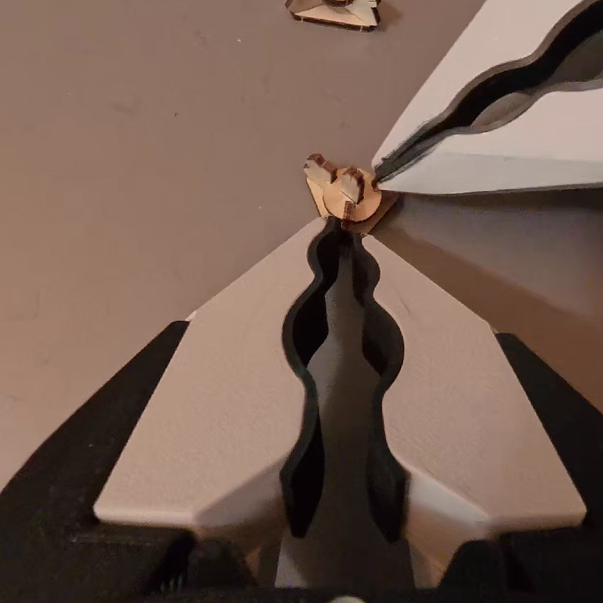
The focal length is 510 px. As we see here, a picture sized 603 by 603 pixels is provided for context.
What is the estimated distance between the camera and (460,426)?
75 mm

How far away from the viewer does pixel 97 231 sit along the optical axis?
0.156 meters

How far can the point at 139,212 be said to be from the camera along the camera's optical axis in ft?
0.517

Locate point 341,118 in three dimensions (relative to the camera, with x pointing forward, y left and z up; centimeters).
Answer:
(16.8, -1.4, 6.2)

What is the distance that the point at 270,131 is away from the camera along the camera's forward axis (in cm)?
16.6

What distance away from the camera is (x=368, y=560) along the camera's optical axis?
0.454ft

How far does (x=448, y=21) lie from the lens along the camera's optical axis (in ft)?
0.586

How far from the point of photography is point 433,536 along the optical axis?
2.80 inches

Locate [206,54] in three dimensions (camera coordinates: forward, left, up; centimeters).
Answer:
(17.1, 3.1, 8.3)

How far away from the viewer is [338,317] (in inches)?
6.01

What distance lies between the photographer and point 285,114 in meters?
0.167

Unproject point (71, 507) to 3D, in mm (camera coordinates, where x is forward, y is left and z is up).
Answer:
(70, 29, -26)
